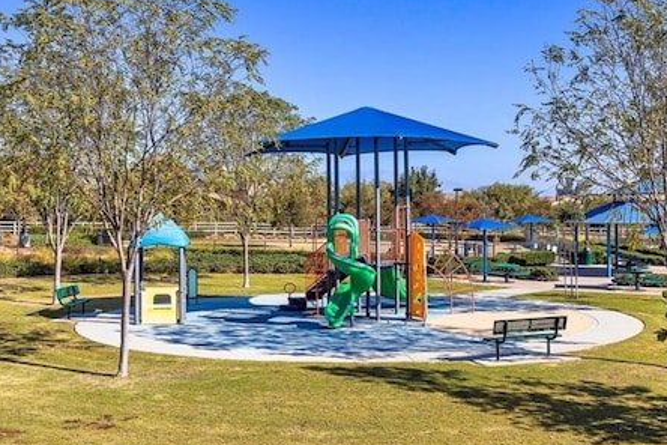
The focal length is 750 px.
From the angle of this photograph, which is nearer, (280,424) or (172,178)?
(280,424)

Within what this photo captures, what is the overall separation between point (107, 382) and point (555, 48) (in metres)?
10.7

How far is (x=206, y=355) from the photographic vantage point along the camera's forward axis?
1455 centimetres

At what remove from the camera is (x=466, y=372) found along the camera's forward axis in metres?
12.9

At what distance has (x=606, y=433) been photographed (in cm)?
924

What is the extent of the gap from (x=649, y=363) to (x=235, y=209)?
8097 millimetres

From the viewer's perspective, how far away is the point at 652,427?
9.53 m

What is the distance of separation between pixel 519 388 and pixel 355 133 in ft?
27.5

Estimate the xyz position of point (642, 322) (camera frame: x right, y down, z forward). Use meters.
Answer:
(7.82, 2.53, 18.83)

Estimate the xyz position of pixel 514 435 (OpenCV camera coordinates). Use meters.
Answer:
(2.22, 2.60, 9.19)

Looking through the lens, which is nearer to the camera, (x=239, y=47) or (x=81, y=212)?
(x=239, y=47)

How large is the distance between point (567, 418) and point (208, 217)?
646 centimetres

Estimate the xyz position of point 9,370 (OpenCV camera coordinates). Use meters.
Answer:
(-5.54, 2.53, 13.10)

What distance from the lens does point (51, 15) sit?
11.5 metres

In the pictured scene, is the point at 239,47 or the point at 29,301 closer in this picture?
the point at 239,47

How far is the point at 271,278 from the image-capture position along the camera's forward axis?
32499 millimetres

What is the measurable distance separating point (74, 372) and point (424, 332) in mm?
7924

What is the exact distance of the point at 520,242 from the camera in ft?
184

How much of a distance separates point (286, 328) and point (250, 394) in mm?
7034

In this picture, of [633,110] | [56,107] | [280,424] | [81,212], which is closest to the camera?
[280,424]

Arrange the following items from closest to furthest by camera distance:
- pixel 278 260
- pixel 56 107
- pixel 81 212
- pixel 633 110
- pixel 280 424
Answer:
1. pixel 280 424
2. pixel 56 107
3. pixel 633 110
4. pixel 81 212
5. pixel 278 260

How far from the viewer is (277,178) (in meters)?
29.5

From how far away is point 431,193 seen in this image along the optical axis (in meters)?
79.0
